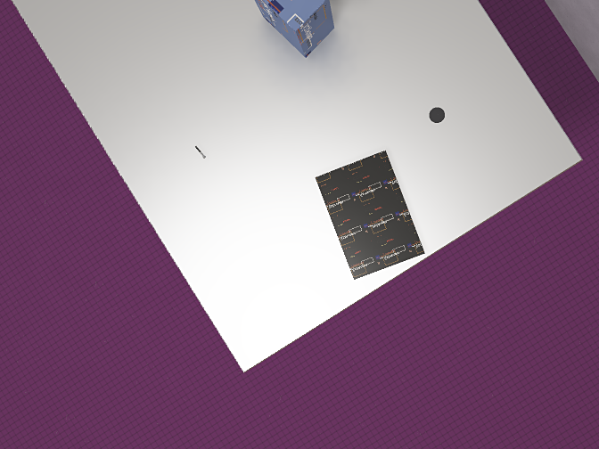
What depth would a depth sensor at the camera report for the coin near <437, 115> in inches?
46 inches
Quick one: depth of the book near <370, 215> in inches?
46 inches
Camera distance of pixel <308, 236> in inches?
47 inches
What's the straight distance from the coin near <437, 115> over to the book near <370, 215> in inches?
7 inches
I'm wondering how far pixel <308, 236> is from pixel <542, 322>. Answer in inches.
33 inches
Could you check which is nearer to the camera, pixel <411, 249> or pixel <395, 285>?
pixel <411, 249>
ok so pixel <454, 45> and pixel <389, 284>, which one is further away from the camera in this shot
pixel <389, 284>
